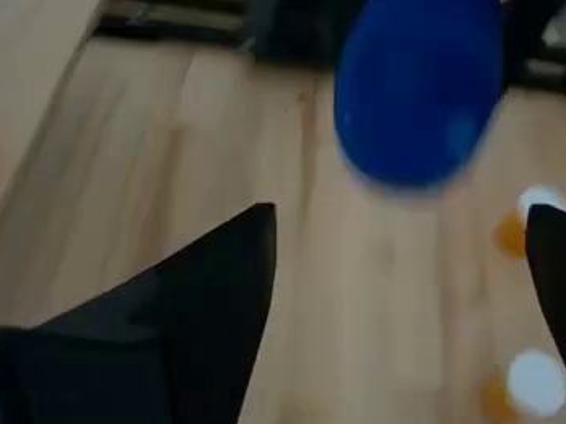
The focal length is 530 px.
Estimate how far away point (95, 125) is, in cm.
53.0
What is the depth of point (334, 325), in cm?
45.8
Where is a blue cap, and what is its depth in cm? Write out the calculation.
Location: (420, 64)
Opposite edges: (339, 65), (502, 69)
Apparent size = sqrt((502 - 339)**2 + (69 - 65)**2) = 163 px
Real size ~ 4.2 cm
Distance = focal length * real size / apparent size = 530 * 4.2 / 163 = 13.7 cm
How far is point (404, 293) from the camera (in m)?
0.487
